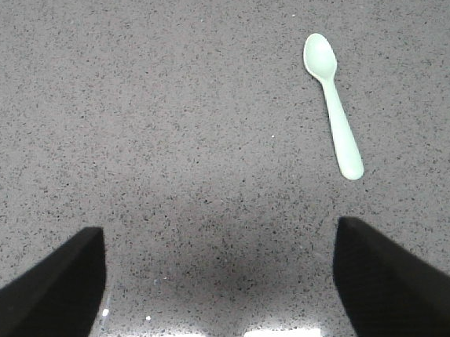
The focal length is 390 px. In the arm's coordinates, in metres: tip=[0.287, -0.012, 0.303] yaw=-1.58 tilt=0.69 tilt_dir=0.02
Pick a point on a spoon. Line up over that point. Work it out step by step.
Spoon: pixel (320, 60)
Spot straight below the gripper: (218, 263)
Offset right in the picture ≈ 0.102 m
Offset up in the picture ≈ 0.201 m
Picture right, in the arm's axes = (cos(yaw), sin(yaw)) = (cos(-1.58), sin(-1.58)) = (-0.009, -1.000)
Picture up, in the arm's axes = (-sin(yaw), cos(yaw)) = (1.000, -0.009)
Move = offset right × picture right + offset up × picture up = 0.102 × (-0.009, -1.000) + 0.201 × (1.000, -0.009) = (0.200, -0.104) m
Goal = tip + move = (0.287, -0.012) + (0.200, -0.104) = (0.487, -0.116) m
Distance to move = √(0.200² + (-0.104)²) = 0.225 m
Lined up already (within 0.02 m)? 0.225 ≥ 0.02, so no
